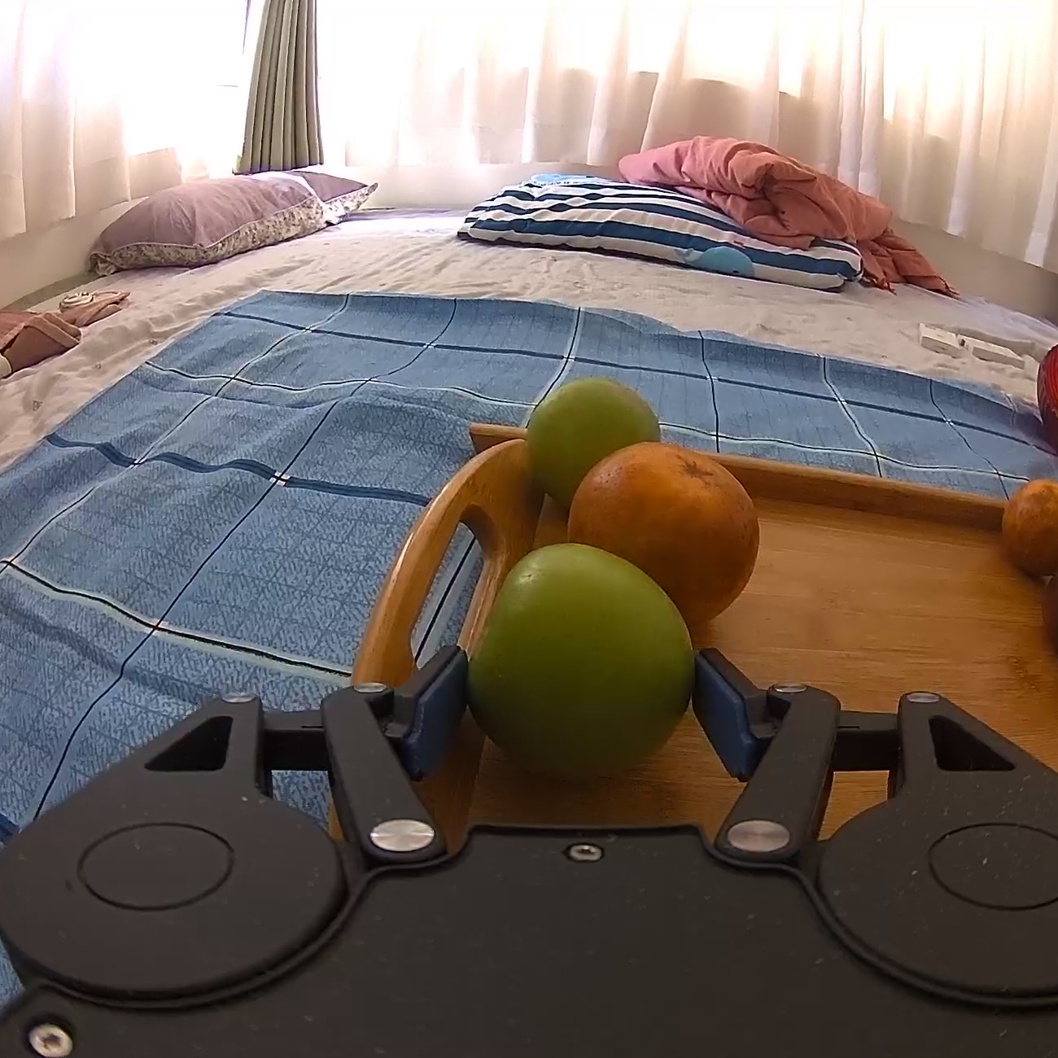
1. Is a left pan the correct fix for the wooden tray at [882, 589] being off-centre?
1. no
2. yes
1
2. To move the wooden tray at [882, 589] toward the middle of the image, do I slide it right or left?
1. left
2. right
1
